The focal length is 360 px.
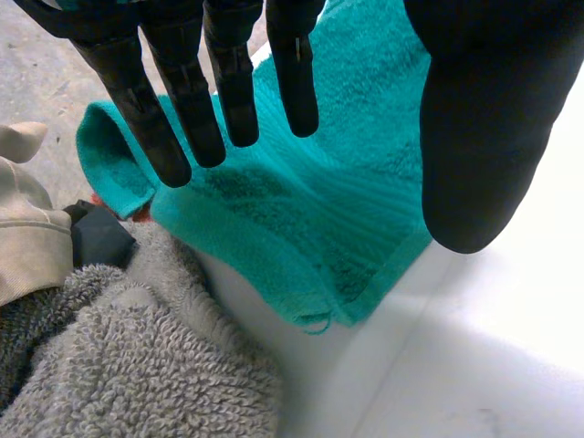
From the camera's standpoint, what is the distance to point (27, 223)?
0.541 feet

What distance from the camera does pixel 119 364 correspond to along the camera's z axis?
8.7cm

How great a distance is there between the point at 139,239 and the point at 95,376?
0.158 meters

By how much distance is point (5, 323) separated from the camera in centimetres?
13.9

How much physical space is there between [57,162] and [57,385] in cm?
51.1

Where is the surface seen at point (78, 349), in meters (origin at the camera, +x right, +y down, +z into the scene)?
(-0.055, 0.033, 0.091)

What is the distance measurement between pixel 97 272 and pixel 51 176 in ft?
1.372

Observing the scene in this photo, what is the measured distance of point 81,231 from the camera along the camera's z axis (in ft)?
0.703

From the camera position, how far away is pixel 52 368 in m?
0.101

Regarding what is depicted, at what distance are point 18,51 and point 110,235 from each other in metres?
0.415

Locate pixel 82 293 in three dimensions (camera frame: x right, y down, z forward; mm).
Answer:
(-96, 33, 162)

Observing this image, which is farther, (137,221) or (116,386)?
(137,221)

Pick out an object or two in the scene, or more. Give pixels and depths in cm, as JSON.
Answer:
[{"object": "grey towel", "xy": [119, 366], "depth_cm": 8.7}]

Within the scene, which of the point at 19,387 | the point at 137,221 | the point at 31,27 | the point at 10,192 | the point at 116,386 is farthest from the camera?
the point at 31,27

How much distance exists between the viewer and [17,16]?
45.7cm

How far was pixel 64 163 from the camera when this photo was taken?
50.7 cm

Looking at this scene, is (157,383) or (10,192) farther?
(10,192)

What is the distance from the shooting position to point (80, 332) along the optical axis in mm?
97
